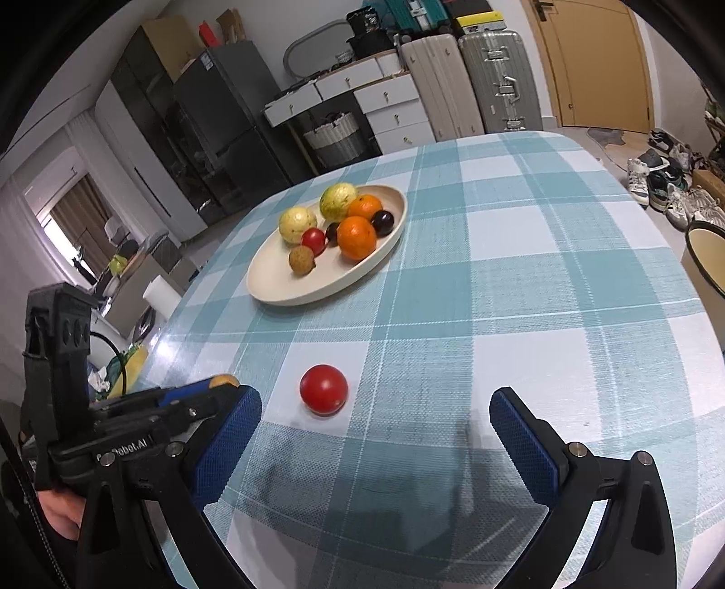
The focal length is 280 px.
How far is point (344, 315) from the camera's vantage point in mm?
232

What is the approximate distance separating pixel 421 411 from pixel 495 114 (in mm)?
1636

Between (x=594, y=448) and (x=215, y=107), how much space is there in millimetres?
2404

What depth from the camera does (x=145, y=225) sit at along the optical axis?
7.891 ft

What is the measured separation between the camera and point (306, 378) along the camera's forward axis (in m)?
0.170

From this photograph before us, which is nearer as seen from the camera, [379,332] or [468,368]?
[468,368]

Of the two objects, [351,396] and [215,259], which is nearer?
[351,396]

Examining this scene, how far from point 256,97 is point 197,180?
1.133 metres

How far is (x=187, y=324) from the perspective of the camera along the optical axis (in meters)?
0.358

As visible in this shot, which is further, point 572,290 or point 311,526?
point 572,290

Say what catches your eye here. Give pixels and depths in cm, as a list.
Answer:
- red tomato (323,390): 16.2 cm

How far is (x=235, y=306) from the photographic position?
0.321 metres

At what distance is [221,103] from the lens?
132.7 centimetres

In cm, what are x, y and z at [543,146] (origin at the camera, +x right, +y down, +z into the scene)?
(25.5, -25.4, 30.8)

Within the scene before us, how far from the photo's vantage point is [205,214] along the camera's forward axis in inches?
97.41

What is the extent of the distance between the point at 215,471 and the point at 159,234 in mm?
1938

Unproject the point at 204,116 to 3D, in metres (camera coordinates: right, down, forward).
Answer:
(-1.318, -1.522, 1.430)

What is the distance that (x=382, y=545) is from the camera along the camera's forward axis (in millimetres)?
110
